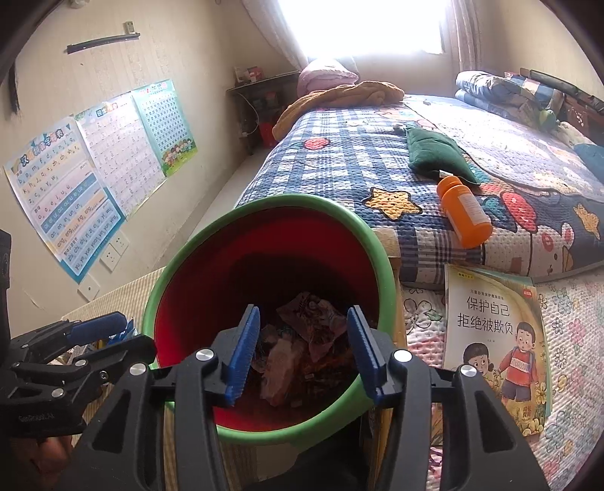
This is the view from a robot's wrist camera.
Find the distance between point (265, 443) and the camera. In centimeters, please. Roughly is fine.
12 cm
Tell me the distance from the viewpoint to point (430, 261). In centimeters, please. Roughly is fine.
31 cm
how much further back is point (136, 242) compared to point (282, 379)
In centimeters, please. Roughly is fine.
64 cm
